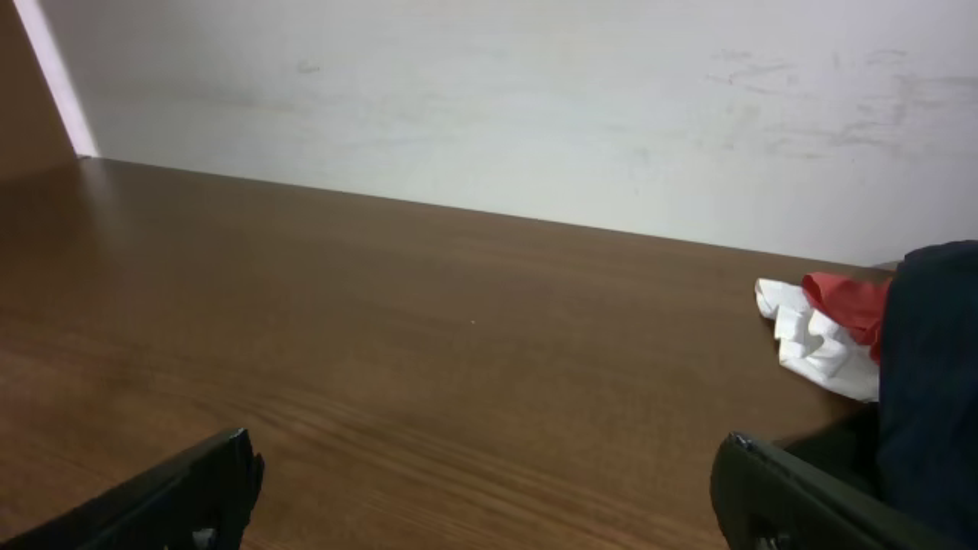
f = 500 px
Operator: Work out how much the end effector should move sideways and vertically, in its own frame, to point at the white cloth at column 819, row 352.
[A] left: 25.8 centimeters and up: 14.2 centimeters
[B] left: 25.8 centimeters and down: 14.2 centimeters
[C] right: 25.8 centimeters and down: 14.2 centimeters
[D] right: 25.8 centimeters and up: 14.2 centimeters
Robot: [C] right: 25.8 centimeters and down: 14.2 centimeters
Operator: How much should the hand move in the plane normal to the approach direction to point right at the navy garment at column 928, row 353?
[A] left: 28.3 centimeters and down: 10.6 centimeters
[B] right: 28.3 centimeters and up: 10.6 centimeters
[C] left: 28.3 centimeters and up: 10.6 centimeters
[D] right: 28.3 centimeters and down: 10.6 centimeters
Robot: [D] right: 28.3 centimeters and down: 10.6 centimeters
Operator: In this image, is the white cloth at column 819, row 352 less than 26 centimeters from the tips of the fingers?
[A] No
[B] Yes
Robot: [A] No
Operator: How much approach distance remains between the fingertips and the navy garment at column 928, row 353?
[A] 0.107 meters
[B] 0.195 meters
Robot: [B] 0.195 meters
